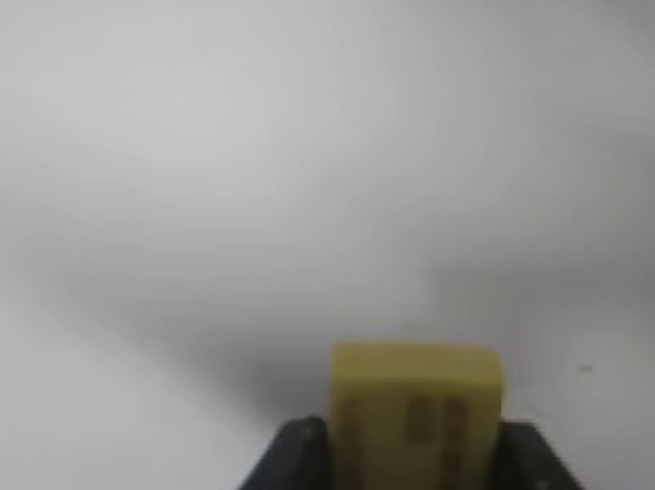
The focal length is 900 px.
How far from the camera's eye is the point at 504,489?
4.02 inches

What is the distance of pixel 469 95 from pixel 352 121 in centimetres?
1.9

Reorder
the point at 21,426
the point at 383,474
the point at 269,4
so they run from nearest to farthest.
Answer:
the point at 383,474 → the point at 269,4 → the point at 21,426

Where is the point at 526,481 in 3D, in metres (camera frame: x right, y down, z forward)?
(0.022, 0.026, 0.097)

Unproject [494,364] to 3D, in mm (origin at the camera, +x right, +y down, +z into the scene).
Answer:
(20, 14, 107)

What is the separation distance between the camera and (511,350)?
151mm

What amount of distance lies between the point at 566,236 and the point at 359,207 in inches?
1.35

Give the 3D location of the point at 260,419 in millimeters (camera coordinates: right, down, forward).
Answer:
(-12, 31, 160)

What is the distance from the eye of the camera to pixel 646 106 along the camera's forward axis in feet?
0.45

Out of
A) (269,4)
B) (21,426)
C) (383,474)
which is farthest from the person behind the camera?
(21,426)

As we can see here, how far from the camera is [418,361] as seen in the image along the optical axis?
0.11 meters

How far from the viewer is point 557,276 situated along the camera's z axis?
14.7 cm

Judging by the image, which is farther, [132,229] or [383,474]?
[132,229]

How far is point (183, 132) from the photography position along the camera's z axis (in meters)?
0.15

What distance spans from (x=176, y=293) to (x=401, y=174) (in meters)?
0.04

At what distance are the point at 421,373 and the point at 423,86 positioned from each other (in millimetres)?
55

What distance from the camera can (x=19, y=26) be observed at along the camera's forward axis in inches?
5.72

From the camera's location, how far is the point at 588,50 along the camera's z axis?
136 mm

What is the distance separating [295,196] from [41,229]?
0.04m

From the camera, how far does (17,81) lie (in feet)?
0.48

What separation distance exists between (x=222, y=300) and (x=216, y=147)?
0.03 m

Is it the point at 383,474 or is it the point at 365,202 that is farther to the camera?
the point at 365,202
